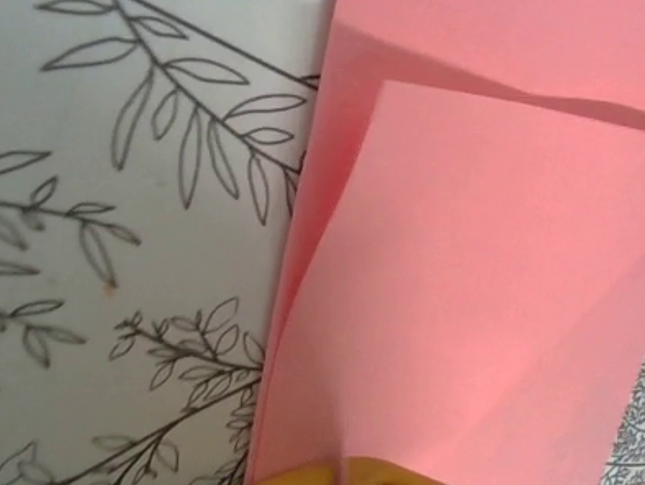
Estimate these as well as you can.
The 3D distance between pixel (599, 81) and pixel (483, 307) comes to 4cm.
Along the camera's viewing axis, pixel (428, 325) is 9cm out.
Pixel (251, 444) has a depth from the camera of 8cm.
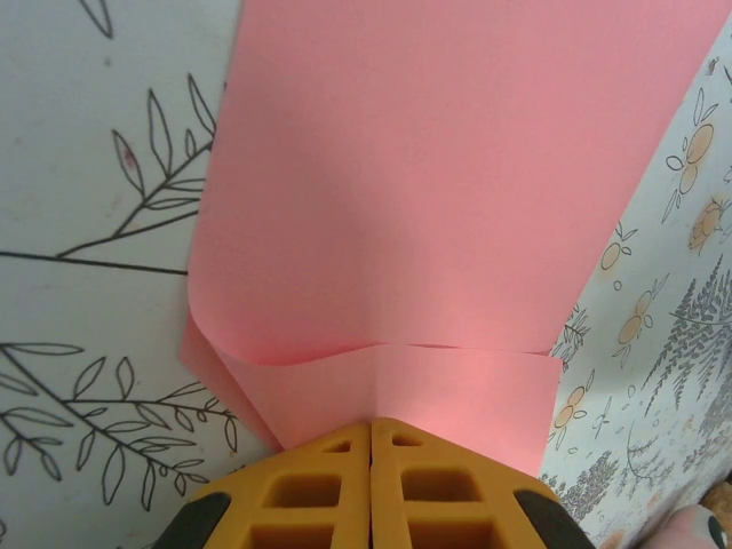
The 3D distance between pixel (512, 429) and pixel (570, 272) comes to 5cm.
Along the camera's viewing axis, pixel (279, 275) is 7cm out.
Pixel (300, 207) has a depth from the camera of 6cm.
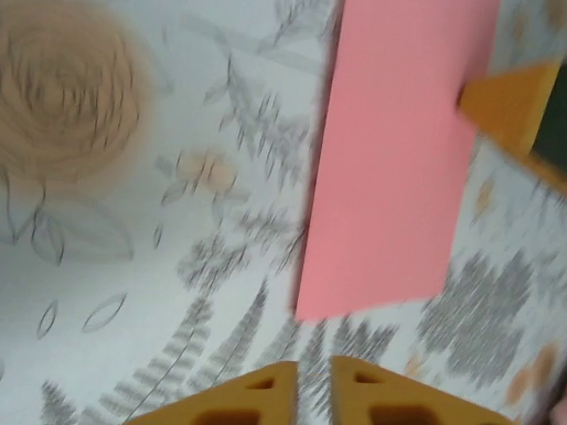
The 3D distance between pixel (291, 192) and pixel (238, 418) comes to 9cm.
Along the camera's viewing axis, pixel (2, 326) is 11cm out.
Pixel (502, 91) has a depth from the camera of 17cm.
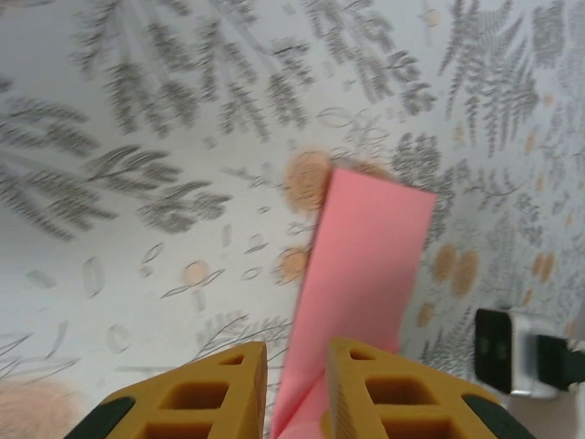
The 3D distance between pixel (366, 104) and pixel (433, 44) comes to 6cm.
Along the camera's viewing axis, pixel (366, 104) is 18cm out.
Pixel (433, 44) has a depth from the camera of 20cm.
